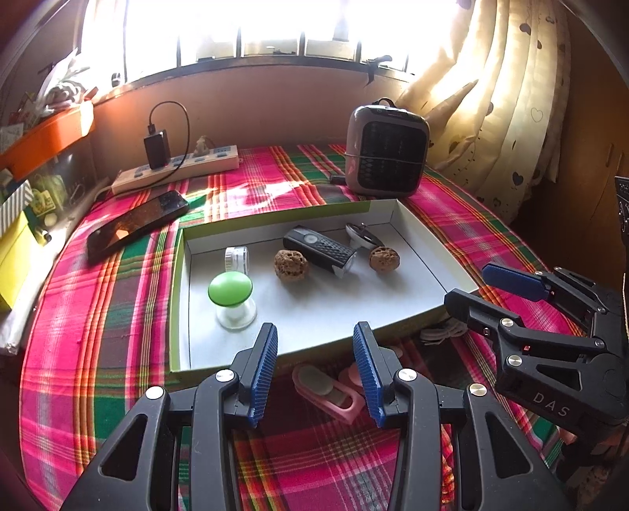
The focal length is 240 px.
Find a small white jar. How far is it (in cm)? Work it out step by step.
Position in the image: (236, 258)
Edges: (224, 261), (248, 260)
Size in the image = sqrt((248 - 224)^2 + (261 - 260)^2) = 24 px
True size ≈ 2.1 cm
Distance from the camera = focal length * true size / size in the image = 240 * 2.1 / 24 = 21.0 cm
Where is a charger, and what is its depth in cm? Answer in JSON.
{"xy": [157, 150], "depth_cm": 32.9}
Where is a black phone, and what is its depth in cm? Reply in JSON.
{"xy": [136, 224], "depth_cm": 25.1}
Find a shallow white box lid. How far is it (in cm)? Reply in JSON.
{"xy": [315, 311], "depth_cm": 19.6}
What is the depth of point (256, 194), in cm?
32.0
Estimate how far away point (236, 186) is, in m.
0.344
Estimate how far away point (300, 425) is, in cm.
13.3
